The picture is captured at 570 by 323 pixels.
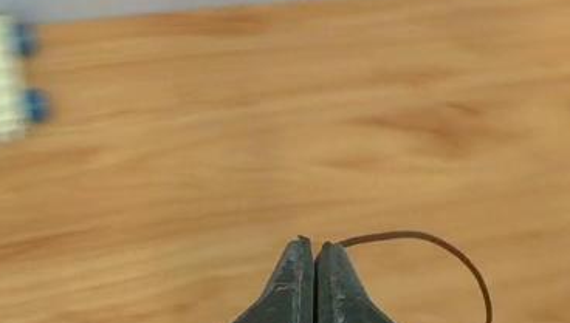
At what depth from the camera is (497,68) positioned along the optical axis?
0.627 m

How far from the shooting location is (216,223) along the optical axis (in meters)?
0.537

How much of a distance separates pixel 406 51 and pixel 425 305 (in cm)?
23.7

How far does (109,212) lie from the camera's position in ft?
1.743

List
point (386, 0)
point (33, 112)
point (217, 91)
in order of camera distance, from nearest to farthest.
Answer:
point (33, 112) → point (217, 91) → point (386, 0)

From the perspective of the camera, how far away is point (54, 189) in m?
0.534

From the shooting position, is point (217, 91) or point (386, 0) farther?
point (386, 0)

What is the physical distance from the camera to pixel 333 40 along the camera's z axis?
61.9cm

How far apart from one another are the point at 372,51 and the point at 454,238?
18.9 centimetres

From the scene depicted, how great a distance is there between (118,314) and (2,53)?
0.228 m

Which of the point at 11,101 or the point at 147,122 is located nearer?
the point at 11,101

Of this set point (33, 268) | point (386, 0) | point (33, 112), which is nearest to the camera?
point (33, 268)

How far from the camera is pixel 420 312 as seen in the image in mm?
526

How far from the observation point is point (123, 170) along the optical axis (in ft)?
1.792

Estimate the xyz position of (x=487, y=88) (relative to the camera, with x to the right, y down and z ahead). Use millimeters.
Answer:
(189, -67, 617)

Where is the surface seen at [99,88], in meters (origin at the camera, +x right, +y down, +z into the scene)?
(-0.154, -0.061, 0.573)

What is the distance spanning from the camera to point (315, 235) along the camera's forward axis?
541 millimetres

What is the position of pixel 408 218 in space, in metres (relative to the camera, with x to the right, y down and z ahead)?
(0.104, 0.048, 0.556)

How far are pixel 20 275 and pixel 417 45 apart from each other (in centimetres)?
39.4

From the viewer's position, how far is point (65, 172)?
0.540 metres

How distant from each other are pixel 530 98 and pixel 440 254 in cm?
18.4

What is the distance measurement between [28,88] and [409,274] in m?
0.342
